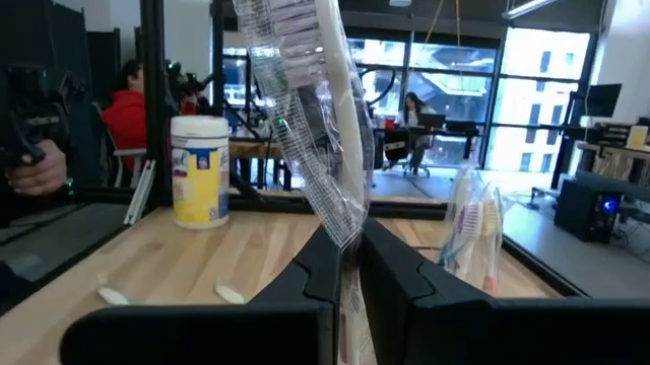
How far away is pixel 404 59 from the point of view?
15.207 ft

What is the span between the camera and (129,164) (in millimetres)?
1907

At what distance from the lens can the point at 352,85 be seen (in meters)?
0.087

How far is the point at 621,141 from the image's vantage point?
9.948ft

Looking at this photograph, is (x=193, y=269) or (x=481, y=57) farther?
(x=481, y=57)

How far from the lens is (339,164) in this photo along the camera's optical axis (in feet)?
0.303

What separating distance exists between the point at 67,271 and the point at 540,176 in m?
5.330

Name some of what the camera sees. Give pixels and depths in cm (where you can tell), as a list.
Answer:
- clear wrapper (343, 225)
- plastic-wrapped toothbrush (304, 112): 8.8 cm

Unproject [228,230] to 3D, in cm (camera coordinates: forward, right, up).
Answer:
(64.0, -18.5, -10.0)

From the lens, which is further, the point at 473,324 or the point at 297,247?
the point at 297,247

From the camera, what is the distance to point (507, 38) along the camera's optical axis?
14.769 feet

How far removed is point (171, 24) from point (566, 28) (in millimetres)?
4932

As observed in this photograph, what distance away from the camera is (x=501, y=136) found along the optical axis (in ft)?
15.732

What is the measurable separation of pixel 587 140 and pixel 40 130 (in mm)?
4169

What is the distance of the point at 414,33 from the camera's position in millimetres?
4551

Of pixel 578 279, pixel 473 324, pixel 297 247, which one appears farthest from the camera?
pixel 578 279

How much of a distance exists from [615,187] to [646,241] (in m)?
0.501

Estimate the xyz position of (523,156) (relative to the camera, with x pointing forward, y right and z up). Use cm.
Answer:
(481.5, 293.1, 33.1)
